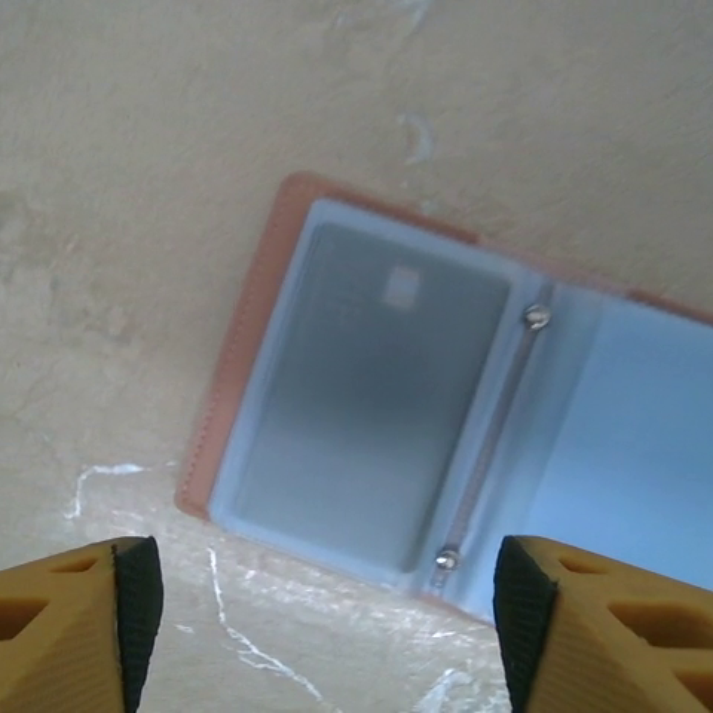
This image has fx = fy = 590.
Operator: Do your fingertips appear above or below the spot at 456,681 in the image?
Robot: Above.
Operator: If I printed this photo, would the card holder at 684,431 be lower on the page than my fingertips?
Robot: No.
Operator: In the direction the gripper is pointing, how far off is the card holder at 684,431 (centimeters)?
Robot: 6.2 cm.
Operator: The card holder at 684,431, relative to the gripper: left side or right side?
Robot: Right.
